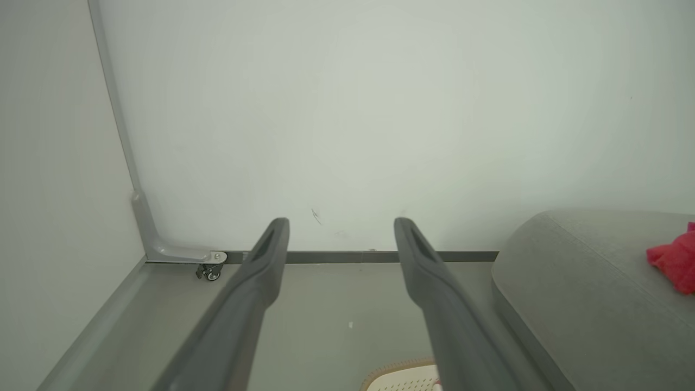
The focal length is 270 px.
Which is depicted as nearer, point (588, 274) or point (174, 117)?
point (588, 274)

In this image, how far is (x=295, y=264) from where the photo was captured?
82.1 centimetres

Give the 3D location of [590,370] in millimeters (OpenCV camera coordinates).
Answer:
(426, 323, 434)

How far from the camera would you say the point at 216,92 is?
0.574m

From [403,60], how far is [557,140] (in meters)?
0.518

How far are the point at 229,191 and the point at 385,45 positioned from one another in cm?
51.7

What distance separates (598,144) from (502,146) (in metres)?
0.320

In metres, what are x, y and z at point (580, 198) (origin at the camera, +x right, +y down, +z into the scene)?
(0.775, 0.039, 0.857)

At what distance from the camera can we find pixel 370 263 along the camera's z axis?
2.825 ft

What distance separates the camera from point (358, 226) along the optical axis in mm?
799

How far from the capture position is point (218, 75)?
559mm

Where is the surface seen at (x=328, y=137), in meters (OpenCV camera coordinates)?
(-0.048, -0.122, 0.657)

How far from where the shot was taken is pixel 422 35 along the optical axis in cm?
57.1

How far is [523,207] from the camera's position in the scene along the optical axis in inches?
33.35

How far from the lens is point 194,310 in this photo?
638 mm

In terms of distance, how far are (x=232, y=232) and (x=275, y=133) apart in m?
0.319

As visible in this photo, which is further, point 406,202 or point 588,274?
point 406,202

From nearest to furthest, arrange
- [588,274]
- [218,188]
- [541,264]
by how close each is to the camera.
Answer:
[588,274] < [541,264] < [218,188]

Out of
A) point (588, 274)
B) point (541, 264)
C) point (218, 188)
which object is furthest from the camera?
point (218, 188)

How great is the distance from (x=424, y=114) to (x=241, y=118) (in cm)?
43.9

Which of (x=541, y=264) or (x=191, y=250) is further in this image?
(x=191, y=250)

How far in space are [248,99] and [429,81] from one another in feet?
1.368

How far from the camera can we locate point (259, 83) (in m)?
0.579
